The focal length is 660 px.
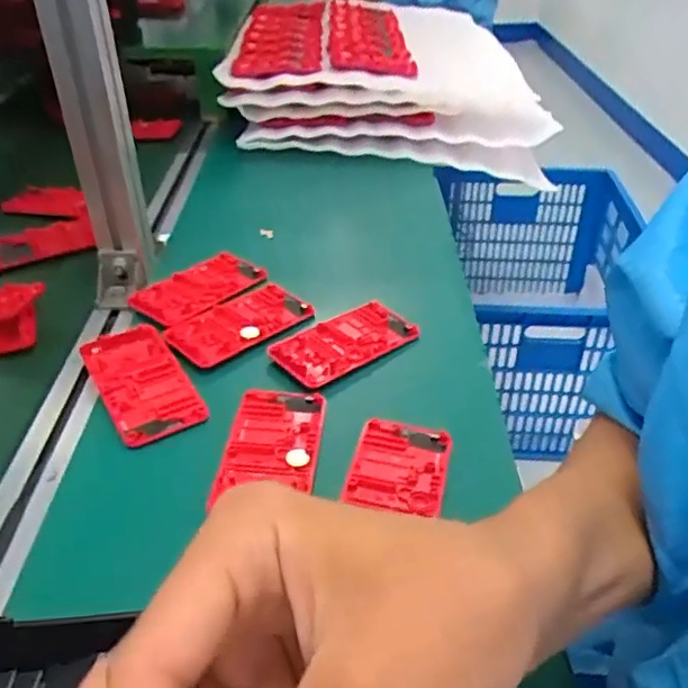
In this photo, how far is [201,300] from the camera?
575 mm

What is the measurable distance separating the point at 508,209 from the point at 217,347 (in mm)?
1425

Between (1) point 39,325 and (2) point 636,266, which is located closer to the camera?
(2) point 636,266

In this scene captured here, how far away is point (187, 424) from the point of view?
1.522 feet

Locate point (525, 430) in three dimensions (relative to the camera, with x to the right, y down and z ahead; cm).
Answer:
(38.5, 18.2, 139.4)

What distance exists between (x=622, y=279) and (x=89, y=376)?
0.380 m

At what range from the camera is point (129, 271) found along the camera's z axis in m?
0.596

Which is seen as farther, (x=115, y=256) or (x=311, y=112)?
(x=311, y=112)

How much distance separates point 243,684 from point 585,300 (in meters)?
1.701

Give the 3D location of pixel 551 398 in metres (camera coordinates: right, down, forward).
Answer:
(0.426, 0.112, 1.351)

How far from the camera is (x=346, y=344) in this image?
21.54 inches

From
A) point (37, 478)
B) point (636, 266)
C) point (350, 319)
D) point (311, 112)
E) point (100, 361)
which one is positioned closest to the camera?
point (636, 266)

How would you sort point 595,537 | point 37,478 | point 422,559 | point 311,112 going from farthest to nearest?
point 311,112 > point 37,478 > point 595,537 > point 422,559

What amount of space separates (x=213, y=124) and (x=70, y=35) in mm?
521

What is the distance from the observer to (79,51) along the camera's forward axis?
0.472 meters

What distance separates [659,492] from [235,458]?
26.2 centimetres

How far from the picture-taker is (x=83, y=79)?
0.486 metres

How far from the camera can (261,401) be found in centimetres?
48.1

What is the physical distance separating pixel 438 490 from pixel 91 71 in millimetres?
390

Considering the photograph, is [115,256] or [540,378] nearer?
[115,256]

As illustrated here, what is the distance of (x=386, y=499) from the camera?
0.415 m

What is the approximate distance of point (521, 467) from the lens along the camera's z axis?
4.679 feet

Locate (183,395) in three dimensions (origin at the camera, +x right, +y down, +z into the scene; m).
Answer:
(-0.118, 0.038, 0.484)
